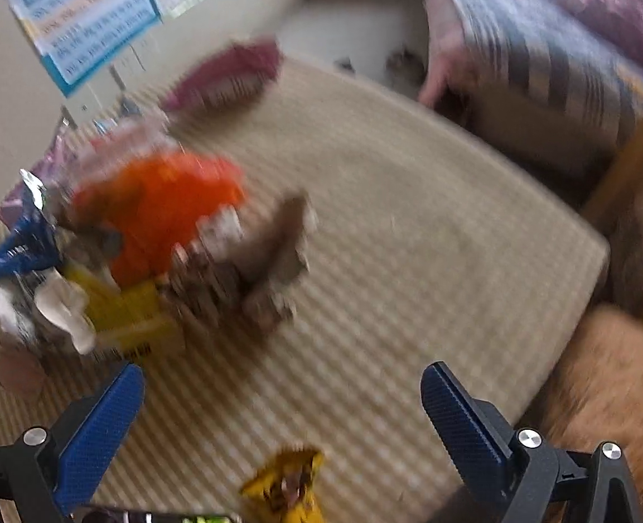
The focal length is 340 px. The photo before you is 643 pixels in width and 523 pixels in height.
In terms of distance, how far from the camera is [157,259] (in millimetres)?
200

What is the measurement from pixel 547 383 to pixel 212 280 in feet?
0.702

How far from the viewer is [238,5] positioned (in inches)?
40.75

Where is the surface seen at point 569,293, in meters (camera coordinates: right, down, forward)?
(0.183, 0.022, 0.202)

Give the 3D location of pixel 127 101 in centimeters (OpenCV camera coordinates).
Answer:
(-19.1, -16.5, 27.8)

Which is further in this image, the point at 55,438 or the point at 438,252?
the point at 438,252

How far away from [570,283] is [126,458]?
0.329 m

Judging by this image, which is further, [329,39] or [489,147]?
[329,39]

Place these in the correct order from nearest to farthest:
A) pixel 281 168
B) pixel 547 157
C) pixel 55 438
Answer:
pixel 55 438
pixel 281 168
pixel 547 157

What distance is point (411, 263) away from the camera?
22.3 cm

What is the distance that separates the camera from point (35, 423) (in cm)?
17.0

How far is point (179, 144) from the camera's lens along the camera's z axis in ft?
0.988

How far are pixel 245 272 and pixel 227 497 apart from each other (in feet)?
0.425

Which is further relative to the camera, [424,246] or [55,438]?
[424,246]

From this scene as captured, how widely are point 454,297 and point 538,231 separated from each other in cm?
9.9

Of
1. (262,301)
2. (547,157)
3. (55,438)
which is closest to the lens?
(55,438)

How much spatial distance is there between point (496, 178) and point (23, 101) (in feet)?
2.594

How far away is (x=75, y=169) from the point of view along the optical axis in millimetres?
164

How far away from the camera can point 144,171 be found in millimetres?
170

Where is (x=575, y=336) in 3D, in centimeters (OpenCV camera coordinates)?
(18.1, 5.0, 18.9)

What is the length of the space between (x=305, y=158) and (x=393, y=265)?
4.69 inches

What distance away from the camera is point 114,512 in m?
0.138

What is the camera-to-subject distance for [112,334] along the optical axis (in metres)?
0.163
